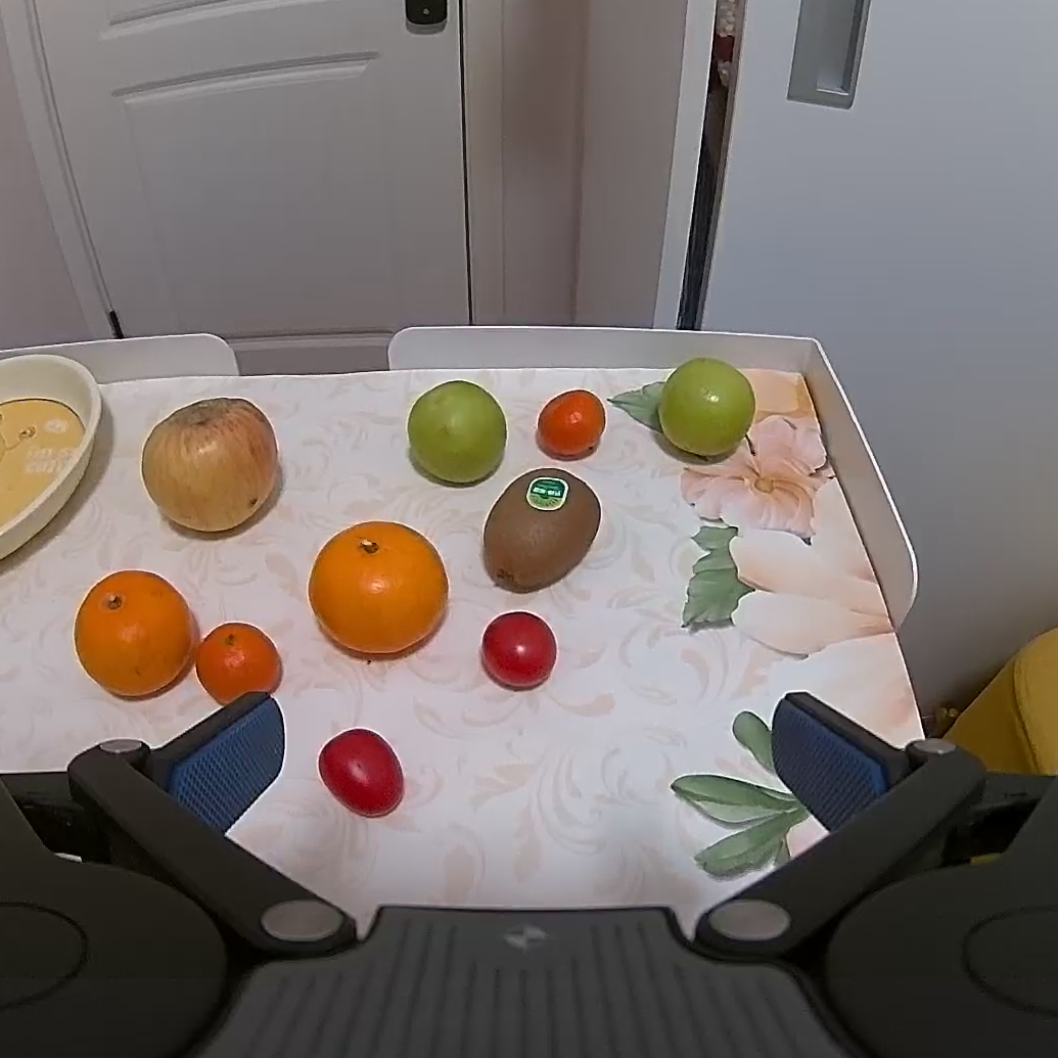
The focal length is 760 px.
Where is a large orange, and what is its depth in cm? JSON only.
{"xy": [378, 589], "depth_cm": 31.8}
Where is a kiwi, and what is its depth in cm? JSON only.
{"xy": [543, 520], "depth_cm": 35.7}
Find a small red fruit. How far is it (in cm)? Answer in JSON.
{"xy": [520, 649], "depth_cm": 32.2}
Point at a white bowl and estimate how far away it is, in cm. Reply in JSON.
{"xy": [65, 381], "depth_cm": 45.4}
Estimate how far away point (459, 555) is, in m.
0.387
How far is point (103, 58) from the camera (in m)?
1.005
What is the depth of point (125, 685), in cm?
30.7
